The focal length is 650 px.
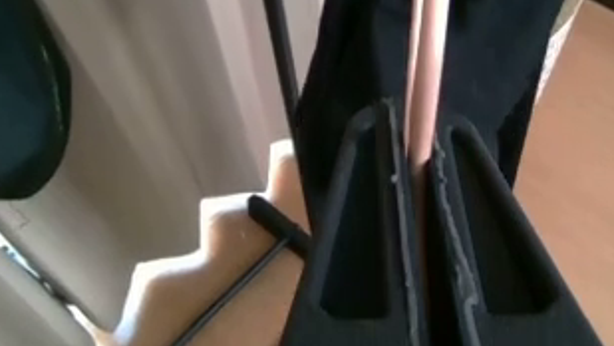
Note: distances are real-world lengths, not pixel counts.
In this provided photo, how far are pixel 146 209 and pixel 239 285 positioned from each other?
25.6 centimetres

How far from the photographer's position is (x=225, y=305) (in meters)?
1.275

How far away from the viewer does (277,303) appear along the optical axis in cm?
126.7

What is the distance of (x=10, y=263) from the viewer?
923 mm

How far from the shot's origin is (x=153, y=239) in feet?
4.030

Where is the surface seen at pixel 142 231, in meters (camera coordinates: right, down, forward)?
(-0.294, 0.104, 1.201)

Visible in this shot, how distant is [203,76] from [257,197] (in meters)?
0.385

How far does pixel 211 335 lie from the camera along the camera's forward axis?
1.247 meters

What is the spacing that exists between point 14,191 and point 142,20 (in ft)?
1.116

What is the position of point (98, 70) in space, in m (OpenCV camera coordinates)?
(-0.269, -0.134, 0.865)

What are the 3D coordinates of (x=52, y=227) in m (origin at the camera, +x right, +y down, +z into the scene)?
(-0.364, 0.077, 0.973)

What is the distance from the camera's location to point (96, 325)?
1195 millimetres

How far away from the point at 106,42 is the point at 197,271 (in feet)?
1.900

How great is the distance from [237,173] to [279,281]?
226 millimetres

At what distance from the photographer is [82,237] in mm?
1060

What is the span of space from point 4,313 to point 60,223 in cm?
15.9

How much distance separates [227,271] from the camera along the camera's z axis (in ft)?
4.316

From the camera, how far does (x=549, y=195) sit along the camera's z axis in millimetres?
1343
